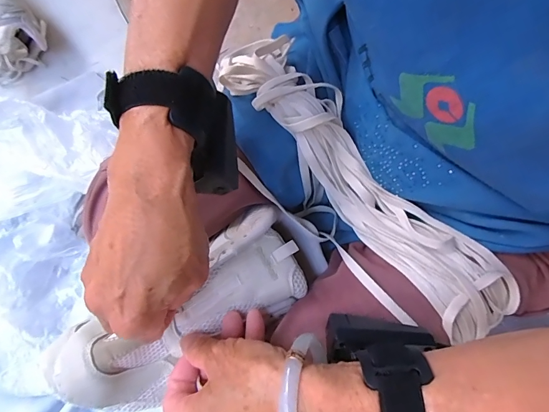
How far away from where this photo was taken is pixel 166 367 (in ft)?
0.934

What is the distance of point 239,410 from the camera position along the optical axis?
0.202 meters

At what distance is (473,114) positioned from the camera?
216 mm

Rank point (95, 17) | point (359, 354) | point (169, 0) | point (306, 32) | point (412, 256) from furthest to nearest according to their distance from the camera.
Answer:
point (95, 17)
point (306, 32)
point (412, 256)
point (359, 354)
point (169, 0)

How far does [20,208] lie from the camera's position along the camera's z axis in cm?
64.3

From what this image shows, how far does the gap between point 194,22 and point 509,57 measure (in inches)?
6.47

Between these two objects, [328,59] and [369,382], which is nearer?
[369,382]

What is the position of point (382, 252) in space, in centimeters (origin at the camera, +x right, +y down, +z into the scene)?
(9.4, 4.1, 31.7)

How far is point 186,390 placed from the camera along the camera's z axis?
25.7 centimetres

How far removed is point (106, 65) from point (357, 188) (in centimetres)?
74.2

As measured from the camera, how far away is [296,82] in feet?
1.015

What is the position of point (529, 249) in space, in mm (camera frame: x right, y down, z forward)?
(211, 36, 303)

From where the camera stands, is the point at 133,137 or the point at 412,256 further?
the point at 412,256

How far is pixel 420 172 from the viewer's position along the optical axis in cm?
29.7

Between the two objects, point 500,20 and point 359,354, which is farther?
point 359,354

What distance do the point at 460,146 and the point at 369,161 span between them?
0.292 ft

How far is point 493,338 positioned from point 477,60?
157 mm

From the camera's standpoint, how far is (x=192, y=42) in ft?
0.650

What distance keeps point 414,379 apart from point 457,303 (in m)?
0.123

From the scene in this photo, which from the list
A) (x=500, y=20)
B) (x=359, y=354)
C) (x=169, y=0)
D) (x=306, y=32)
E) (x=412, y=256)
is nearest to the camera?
(x=500, y=20)

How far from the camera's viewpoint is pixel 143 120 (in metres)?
0.186

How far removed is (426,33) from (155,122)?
6.26 inches

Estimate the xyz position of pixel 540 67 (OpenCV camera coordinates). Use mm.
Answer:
(127, -66, 173)
